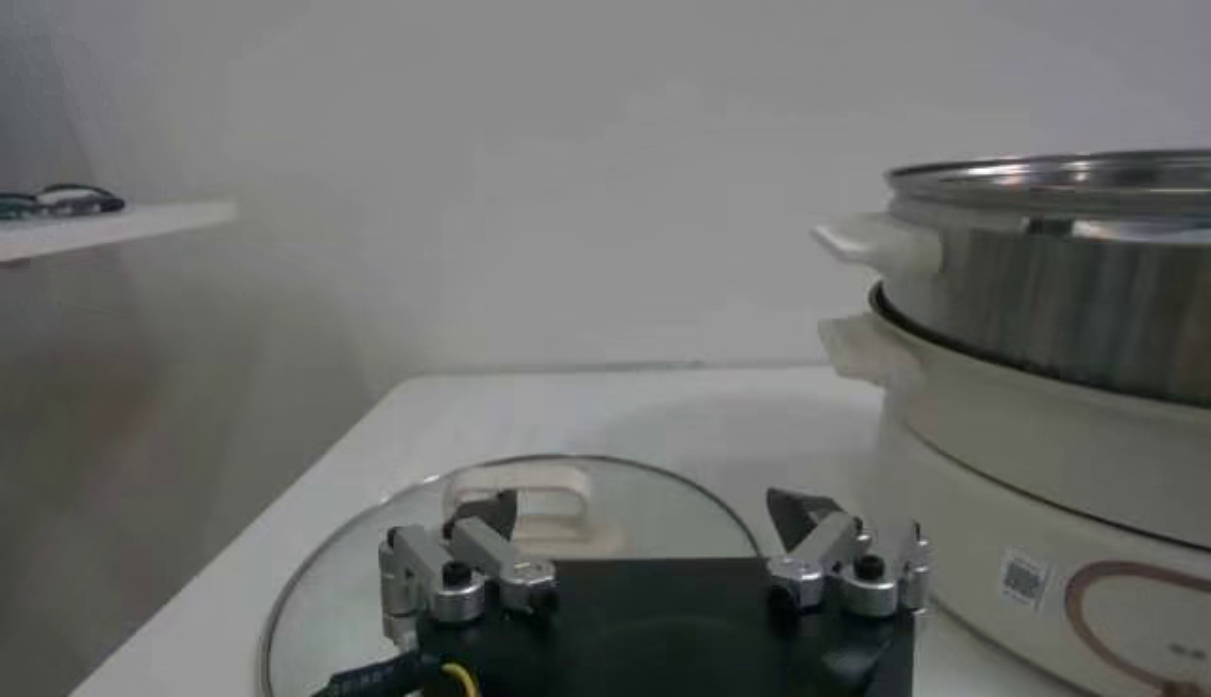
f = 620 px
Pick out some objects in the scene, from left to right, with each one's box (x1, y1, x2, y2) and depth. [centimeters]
- white wall shelf: [0, 201, 237, 261]; 39.5 cm
- white electric cooker: [76, 367, 1073, 697]; 53.9 cm
- glass pot lid: [259, 455, 759, 697]; 35.2 cm
- stainless steel steamer pot: [814, 150, 1211, 407]; 22.3 cm
- white electric cooker: [821, 299, 1211, 697]; 25.5 cm
- glass pot lid: [886, 150, 1211, 220]; 40.1 cm

